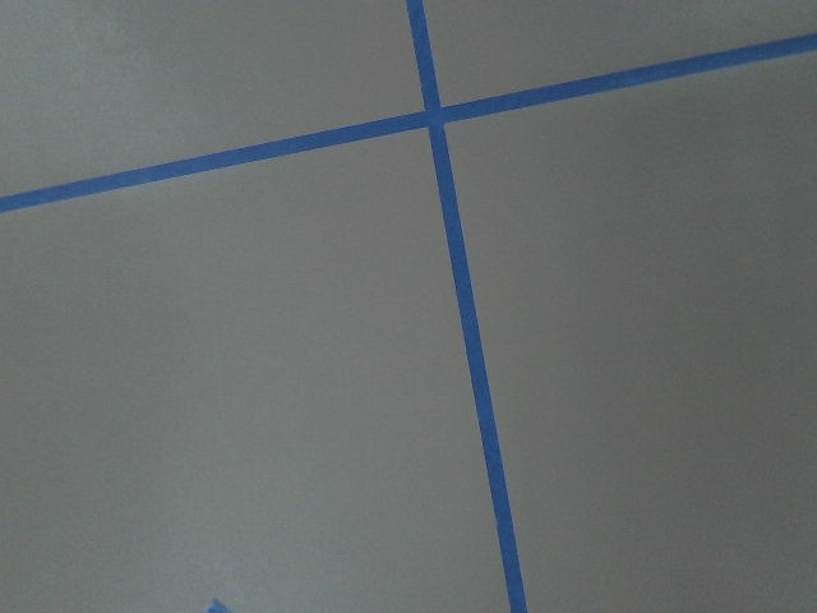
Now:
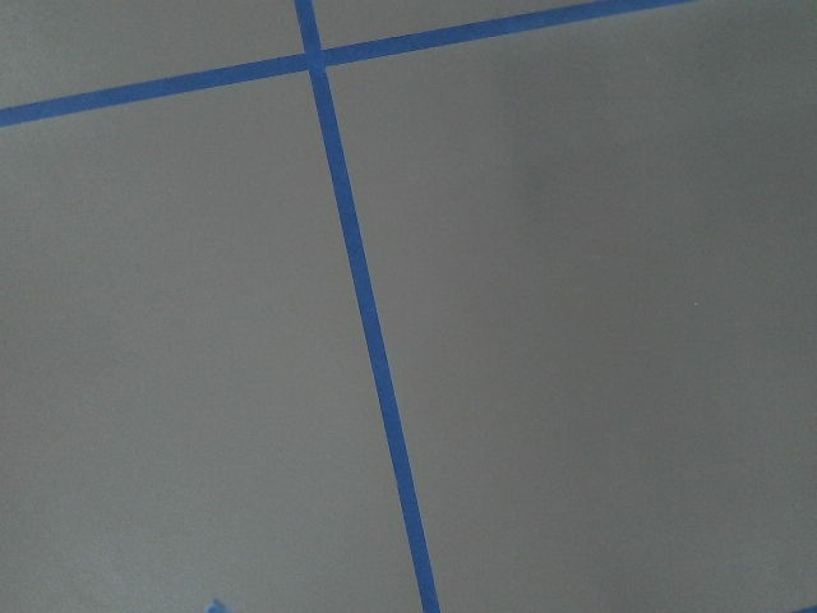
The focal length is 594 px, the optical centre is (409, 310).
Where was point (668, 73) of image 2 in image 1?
[797, 122]
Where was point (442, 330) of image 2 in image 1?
[550, 378]
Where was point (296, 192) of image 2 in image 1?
[412, 241]
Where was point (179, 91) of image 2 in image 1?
[309, 148]
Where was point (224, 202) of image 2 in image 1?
[345, 250]
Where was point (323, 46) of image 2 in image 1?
[443, 104]
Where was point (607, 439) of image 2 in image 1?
[720, 500]
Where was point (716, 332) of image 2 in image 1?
out of view
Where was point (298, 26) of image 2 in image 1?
[419, 85]
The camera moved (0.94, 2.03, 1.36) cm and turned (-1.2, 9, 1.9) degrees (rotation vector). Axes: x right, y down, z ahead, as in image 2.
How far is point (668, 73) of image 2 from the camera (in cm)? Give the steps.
Match in image 1: (797, 122)
Lens distortion: small
Corrected for the turn = (797, 122) rotated by (1.2, -9, -1.9) degrees = (671, 114)
Parallax in y = 114 − 73 = 41 px
Pixels from centre = 114 − 310 = -196 px
Depth = (focal length × move down − pixels from centre × move ahead) ÷ parallax = (594 × 2.03 − (-196) × 1.36) ÷ 41 = (1205.82 − (-266.56)) ÷ 41 = 1472.38 ÷ 41 = 35.9 cm
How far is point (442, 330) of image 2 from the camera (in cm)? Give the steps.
Match in image 1: (550, 378)
Lens distortion: small
Corrected for the turn = (550, 378) rotated by (1.2, -9, -1.9) degrees = (456, 361)
Parallax in y = 361 − 330 = 31 px
Pixels from centre = 361 − 310 = 51 px
Depth = (focal length × move down − pixels from centre × move ahead) ÷ parallax = (594 × 2.03 − 51 × 1.36) ÷ 31 = (1205.82 − 69.36) ÷ 31 = 1136.46 ÷ 31 = 36.7 cm
